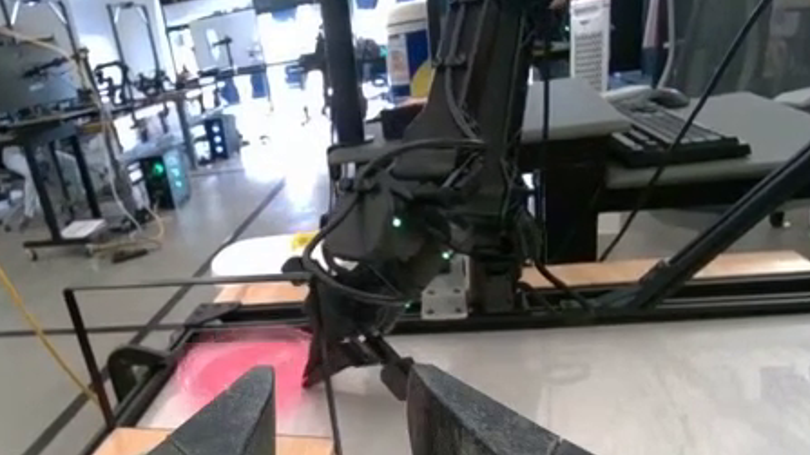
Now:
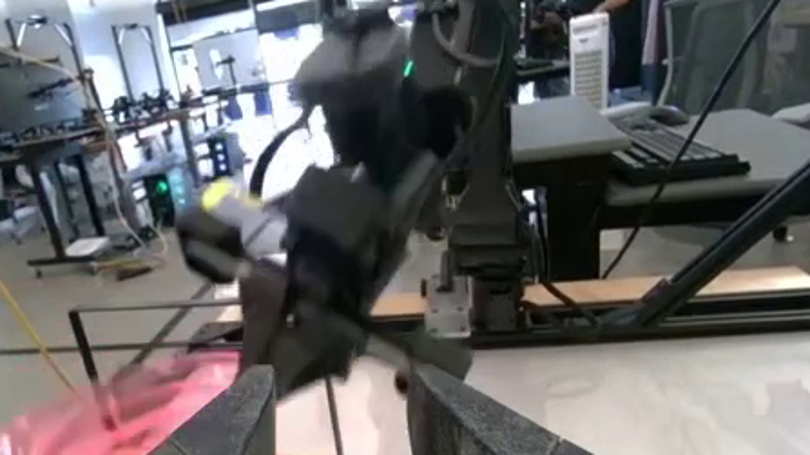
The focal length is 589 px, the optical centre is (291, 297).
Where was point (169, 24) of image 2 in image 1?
[165, 3]
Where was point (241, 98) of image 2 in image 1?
[238, 80]
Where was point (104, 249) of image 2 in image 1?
[100, 231]
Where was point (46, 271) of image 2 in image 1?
[42, 253]
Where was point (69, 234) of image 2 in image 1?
[65, 216]
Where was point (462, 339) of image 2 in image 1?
[459, 321]
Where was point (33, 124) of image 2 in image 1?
[28, 104]
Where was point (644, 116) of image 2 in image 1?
[643, 99]
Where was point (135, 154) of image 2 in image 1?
[130, 136]
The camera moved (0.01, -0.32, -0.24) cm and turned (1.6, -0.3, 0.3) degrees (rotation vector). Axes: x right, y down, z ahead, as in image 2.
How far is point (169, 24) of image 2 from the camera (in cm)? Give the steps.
In image 1: (165, 3)
Lens distortion: small
Without the rotation = (165, 3) rotated by (-1.6, 0.3, -0.3) degrees = (168, 24)
Parallax in x = 168 - 169 = -1 px, too small to triangulate
Estimated depth ≈ 496.6 cm
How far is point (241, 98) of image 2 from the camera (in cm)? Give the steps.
In image 1: (238, 80)
Lens distortion: small
Without the rotation = (238, 80) rotated by (-1.6, 0.3, -0.3) degrees = (241, 99)
Parallax in y = 99 - 98 = 1 px, too small to triangulate
Estimated depth ≈ 499.0 cm
